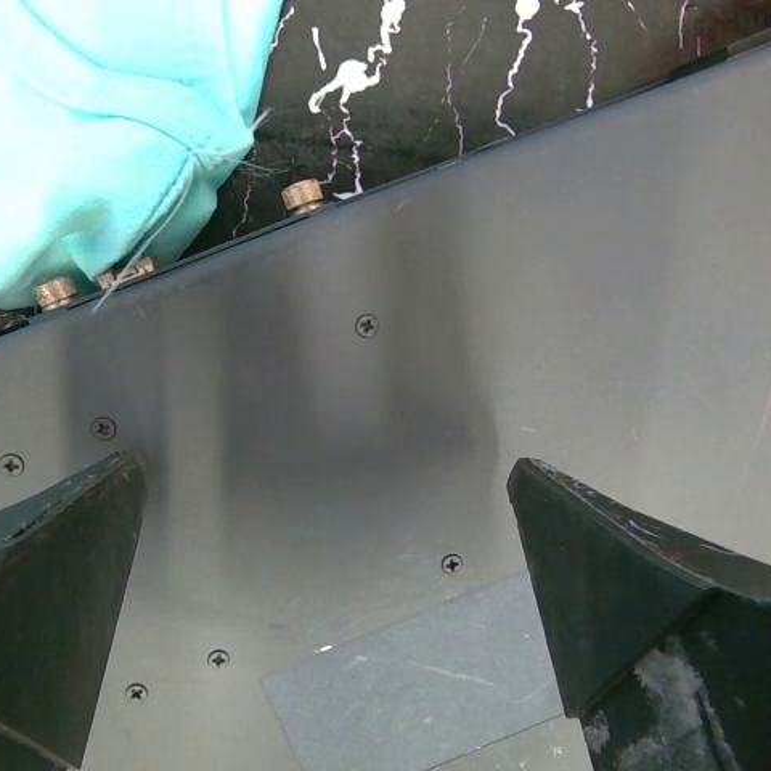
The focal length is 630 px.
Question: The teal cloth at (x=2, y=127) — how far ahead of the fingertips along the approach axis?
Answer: 2.4 inches

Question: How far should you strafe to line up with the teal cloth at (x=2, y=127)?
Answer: left by 3.1 inches

